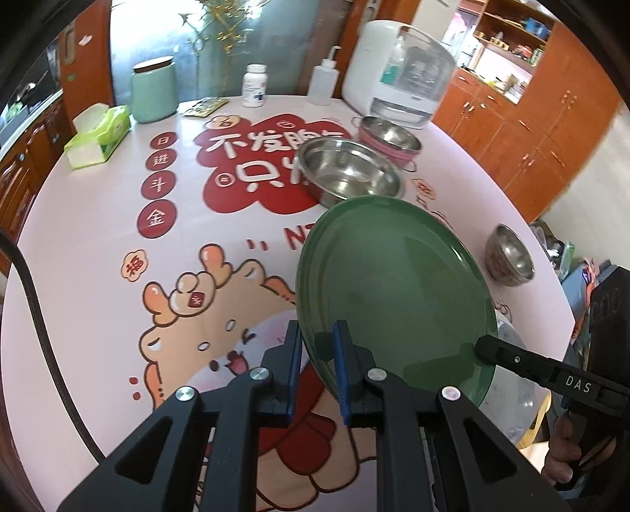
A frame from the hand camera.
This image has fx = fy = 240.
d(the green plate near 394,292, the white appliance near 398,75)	23.4 in
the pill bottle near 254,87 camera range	15.9 in
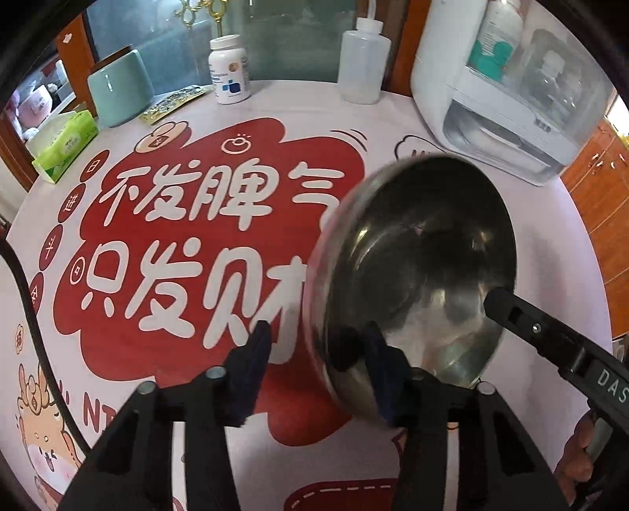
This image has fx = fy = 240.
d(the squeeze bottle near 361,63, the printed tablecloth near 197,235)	11.0 in
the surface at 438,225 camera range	5.2 in
